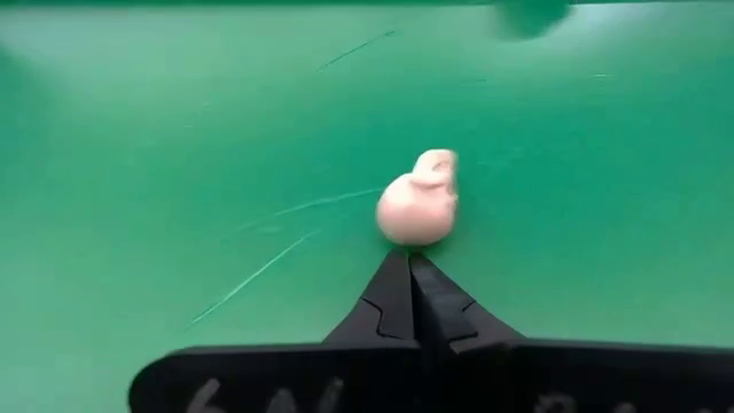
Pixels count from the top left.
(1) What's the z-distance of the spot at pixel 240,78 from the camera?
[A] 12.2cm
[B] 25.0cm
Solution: A
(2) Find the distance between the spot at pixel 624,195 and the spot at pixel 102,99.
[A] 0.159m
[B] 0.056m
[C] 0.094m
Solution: A
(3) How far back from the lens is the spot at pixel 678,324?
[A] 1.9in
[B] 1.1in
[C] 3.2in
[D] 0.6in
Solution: C
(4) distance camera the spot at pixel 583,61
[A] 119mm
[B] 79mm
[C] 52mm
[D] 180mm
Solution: A
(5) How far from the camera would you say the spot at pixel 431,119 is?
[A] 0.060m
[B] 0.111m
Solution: B
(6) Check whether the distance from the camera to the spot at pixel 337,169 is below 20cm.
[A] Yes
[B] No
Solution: A
